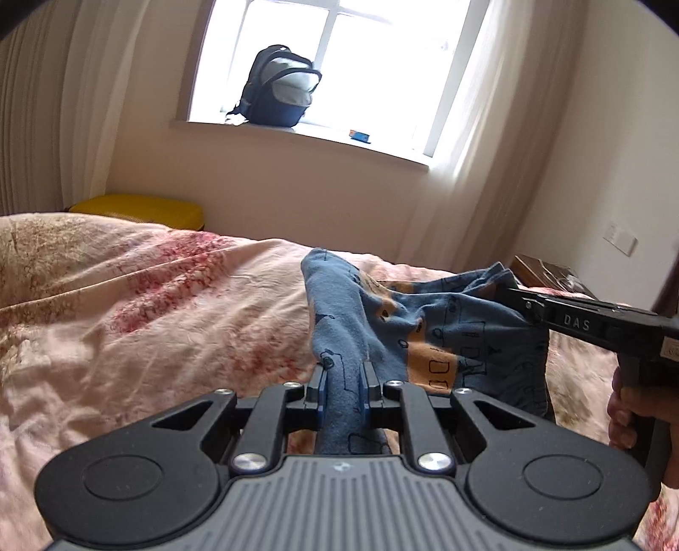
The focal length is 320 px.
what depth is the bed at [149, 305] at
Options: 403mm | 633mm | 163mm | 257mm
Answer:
257mm
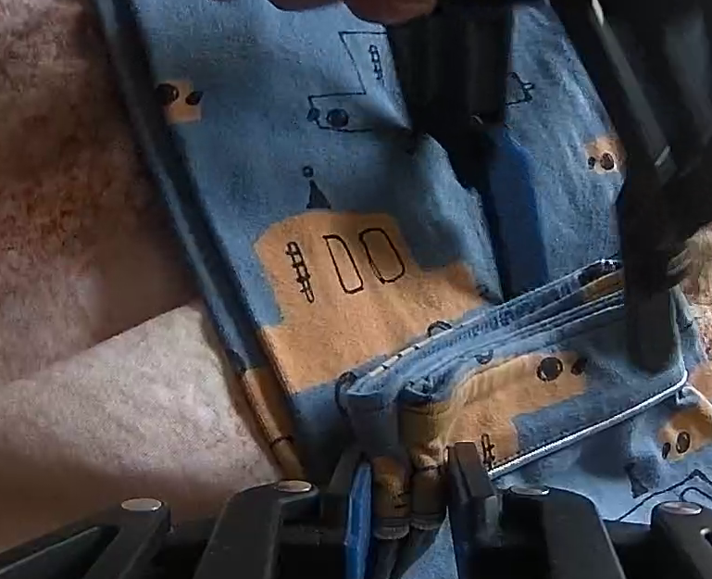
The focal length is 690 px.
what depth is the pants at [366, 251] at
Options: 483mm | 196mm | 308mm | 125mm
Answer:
196mm
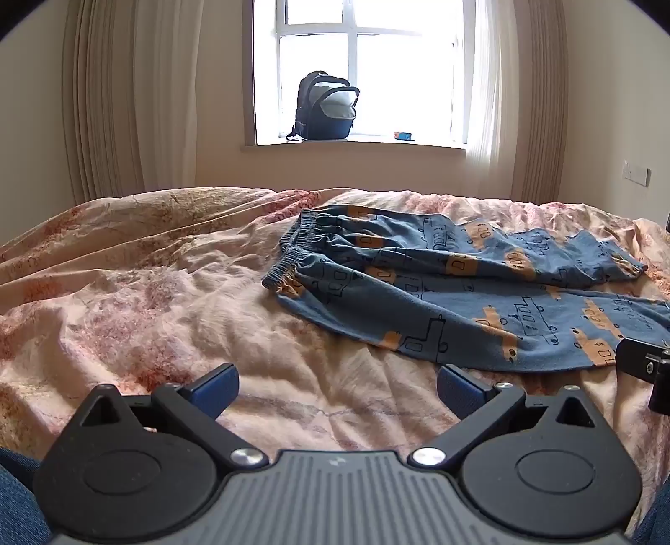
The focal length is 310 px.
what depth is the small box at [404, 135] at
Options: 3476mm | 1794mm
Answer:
1794mm
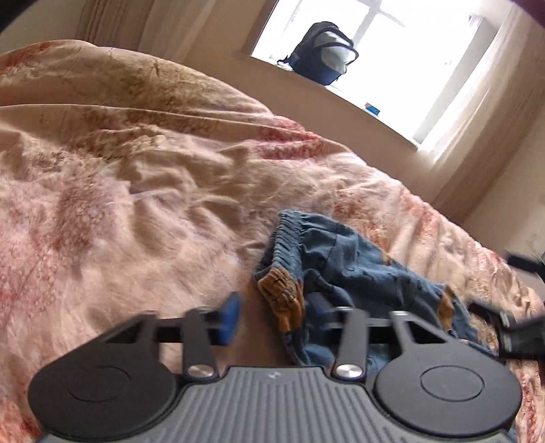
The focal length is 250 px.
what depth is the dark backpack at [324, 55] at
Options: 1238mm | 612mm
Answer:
1238mm
